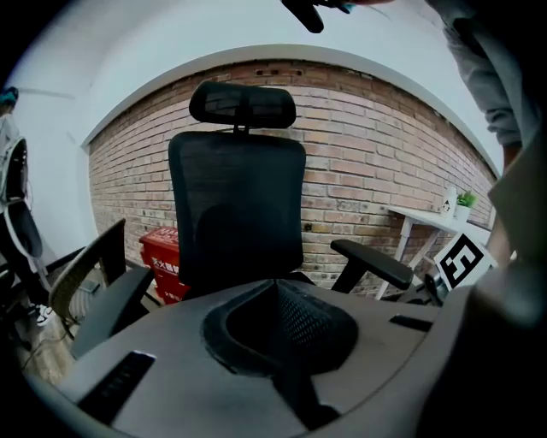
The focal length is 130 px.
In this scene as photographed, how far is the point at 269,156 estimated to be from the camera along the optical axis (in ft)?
1.620

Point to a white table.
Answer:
[428,221]

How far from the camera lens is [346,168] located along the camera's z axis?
570 millimetres

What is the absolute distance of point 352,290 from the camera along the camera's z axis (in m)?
0.752

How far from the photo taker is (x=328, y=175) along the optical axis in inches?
23.01

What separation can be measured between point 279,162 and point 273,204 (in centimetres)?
17.3

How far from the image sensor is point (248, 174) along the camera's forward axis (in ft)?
1.524

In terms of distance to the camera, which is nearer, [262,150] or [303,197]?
[262,150]

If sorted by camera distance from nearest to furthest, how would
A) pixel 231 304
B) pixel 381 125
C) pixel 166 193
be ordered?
1. pixel 231 304
2. pixel 381 125
3. pixel 166 193

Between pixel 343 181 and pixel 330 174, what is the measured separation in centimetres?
7.7

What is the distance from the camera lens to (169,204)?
2.212 feet

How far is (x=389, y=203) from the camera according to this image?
0.592 m

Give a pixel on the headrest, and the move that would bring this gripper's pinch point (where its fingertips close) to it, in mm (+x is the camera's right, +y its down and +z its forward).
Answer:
[244, 105], offset (-123, -456, 270)

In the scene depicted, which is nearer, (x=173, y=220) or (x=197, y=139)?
(x=197, y=139)

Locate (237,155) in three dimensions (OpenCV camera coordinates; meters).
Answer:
(-0.145, -0.230, 0.453)

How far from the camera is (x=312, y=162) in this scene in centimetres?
57.6

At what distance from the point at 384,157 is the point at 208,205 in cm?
86.5

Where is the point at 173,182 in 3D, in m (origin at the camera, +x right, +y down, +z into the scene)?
(-0.353, -0.115, 0.372)

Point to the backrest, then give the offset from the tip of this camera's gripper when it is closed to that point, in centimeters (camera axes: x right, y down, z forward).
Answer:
(238, 210), offset (-14.1, -7.5, 34.0)

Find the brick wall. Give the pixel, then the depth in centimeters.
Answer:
(359, 172), 56.8 centimeters

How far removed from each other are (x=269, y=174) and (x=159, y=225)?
841 mm
